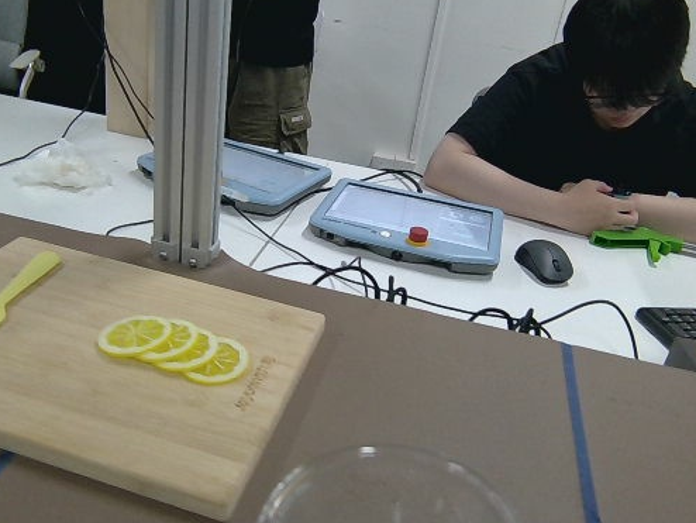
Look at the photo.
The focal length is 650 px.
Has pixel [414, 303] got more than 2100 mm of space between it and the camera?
nope
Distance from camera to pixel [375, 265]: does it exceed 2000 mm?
nope
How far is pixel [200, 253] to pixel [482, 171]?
688 mm
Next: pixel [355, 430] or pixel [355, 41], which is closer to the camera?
pixel [355, 430]
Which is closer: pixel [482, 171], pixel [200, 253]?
pixel [200, 253]
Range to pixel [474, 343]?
637 mm
